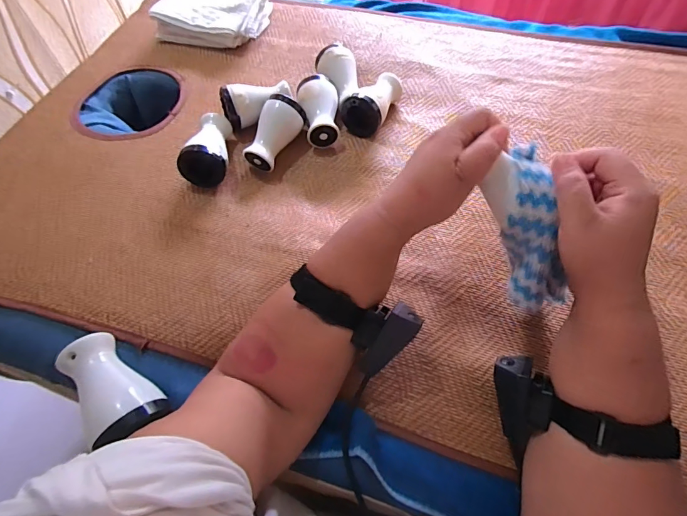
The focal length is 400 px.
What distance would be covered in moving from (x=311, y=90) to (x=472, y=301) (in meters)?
0.356

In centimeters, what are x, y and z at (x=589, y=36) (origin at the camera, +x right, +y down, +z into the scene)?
(40.8, -36.7, 66.5)

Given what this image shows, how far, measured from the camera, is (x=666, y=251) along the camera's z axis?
1.510ft

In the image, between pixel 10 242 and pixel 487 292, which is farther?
pixel 10 242

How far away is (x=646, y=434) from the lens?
29.5 cm

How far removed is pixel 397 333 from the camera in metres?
0.351

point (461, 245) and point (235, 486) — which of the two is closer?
point (235, 486)

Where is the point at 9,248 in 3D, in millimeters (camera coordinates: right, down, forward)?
(-395, -11, 474)

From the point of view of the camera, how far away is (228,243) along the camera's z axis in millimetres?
474

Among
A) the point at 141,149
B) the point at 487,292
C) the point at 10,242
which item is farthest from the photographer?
the point at 141,149

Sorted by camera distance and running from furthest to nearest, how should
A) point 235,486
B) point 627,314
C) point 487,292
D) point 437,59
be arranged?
point 437,59, point 487,292, point 627,314, point 235,486

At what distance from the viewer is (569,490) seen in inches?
12.40

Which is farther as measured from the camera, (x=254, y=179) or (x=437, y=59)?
(x=437, y=59)

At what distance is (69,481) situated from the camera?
0.678 ft

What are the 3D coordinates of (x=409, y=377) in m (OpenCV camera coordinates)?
(0.064, 0.117, 0.393)

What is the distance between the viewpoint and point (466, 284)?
1.436 feet

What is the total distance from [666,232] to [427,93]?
35.9 cm

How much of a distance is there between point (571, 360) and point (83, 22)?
153.1 centimetres

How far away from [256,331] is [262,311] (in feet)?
0.063

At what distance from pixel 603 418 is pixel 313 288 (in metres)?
0.245

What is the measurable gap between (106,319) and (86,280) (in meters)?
0.059

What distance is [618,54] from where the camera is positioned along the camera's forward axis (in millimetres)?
626

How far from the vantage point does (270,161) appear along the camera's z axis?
0.527 meters
